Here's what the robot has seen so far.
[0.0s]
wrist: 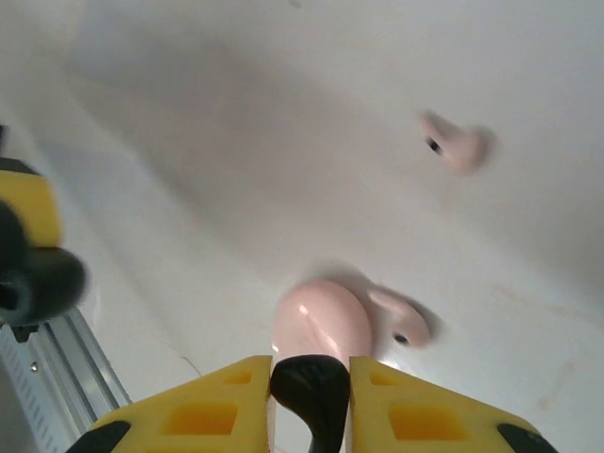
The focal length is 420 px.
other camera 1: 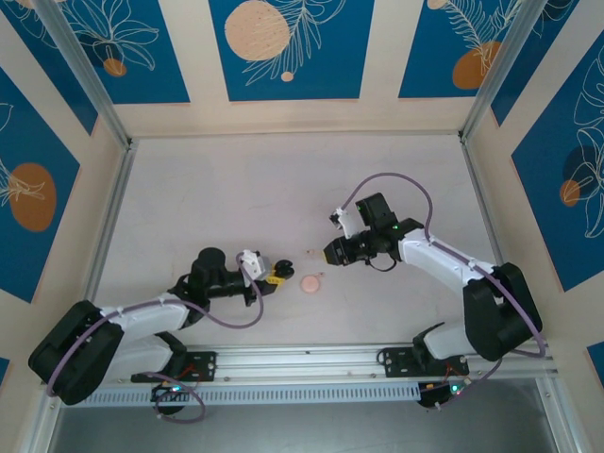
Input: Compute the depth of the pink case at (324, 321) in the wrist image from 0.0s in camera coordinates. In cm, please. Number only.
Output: 18.0
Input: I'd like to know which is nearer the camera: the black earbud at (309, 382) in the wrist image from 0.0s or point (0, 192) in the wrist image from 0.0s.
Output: black earbud at (309, 382) in the wrist image from 0.0s
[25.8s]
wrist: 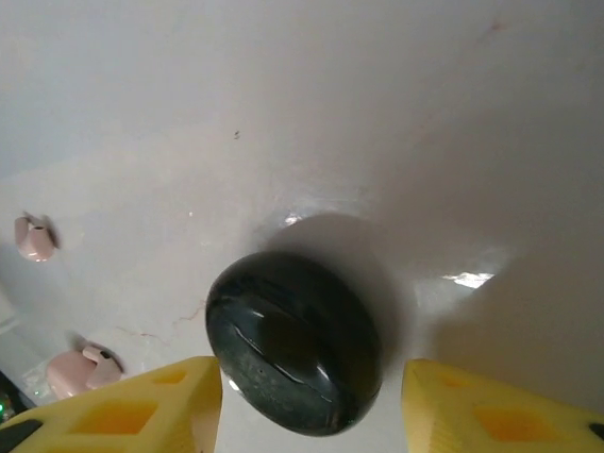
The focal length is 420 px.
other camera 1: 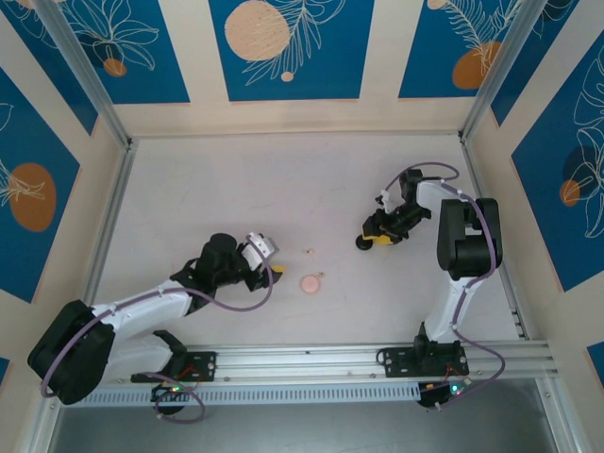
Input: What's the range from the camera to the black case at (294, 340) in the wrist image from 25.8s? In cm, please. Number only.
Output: 9.1
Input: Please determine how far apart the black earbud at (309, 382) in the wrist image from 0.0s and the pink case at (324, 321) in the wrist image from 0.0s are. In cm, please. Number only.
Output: 10.0
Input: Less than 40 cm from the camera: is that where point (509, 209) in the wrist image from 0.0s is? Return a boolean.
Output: true
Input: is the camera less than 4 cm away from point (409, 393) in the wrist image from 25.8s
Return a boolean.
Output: false
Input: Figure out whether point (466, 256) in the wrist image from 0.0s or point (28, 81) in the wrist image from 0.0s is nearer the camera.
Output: point (466, 256) in the wrist image from 0.0s
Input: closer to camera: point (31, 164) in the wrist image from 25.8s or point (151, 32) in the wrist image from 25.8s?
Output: point (151, 32) in the wrist image from 25.8s
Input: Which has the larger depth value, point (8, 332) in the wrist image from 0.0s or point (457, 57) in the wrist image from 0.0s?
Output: point (8, 332) in the wrist image from 0.0s
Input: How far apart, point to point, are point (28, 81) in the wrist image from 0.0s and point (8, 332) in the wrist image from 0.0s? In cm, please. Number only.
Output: 25.5
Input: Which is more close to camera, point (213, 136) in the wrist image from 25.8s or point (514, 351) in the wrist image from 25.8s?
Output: point (514, 351) in the wrist image from 25.8s
